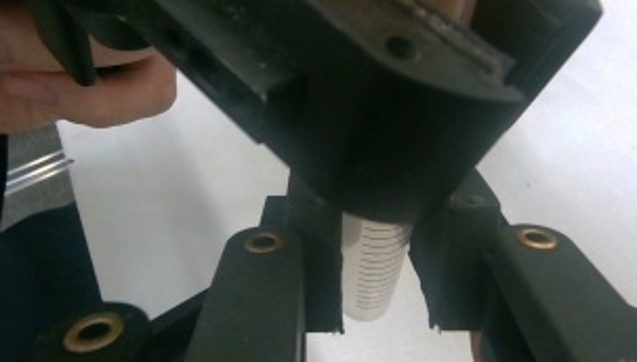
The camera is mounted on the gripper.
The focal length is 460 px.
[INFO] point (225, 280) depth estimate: 2.6 in
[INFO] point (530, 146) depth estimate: 9.8 in
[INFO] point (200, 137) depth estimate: 11.2 in
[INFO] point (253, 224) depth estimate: 9.5 in
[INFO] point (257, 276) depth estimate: 2.7 in
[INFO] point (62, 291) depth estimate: 10.5 in
